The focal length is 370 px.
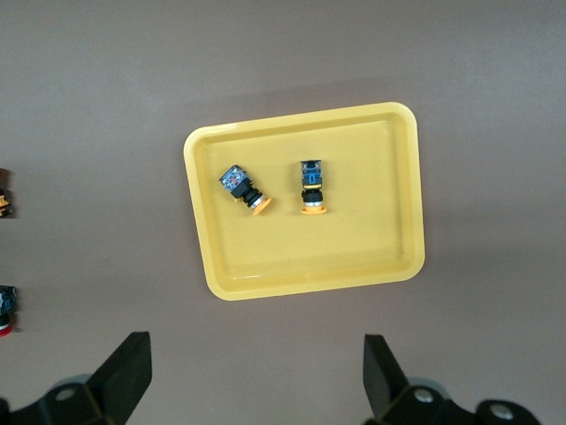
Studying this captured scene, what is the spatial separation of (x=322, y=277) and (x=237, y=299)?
0.136 meters

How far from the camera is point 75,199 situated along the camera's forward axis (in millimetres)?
571

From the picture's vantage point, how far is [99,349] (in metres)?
0.618

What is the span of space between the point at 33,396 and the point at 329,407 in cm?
51.8

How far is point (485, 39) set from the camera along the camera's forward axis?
0.506 meters

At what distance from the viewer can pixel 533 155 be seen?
0.533 m

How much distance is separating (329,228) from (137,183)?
30.5 centimetres

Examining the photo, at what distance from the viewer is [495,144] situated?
0.533 metres

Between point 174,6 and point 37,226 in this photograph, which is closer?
point 174,6

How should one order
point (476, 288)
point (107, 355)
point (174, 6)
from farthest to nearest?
point (107, 355) > point (476, 288) > point (174, 6)

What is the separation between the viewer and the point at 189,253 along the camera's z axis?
22.87 inches

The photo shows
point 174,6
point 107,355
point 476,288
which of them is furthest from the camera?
point 107,355

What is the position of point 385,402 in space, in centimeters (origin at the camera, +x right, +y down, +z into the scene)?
(3.3, 6.2, 11.7)

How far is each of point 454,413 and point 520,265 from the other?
0.564 meters

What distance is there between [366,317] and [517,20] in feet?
1.596

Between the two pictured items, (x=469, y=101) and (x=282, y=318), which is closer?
(x=469, y=101)

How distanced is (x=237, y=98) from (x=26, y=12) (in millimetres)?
326

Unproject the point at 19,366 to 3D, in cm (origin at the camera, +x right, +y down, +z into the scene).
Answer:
(-45.6, 26.5, 62.9)

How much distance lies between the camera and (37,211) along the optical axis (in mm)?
577

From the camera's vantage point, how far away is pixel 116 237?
0.580 metres

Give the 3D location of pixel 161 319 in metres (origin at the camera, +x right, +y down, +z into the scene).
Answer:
(-0.201, 0.178, 0.604)

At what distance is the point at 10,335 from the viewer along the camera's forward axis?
61.9cm
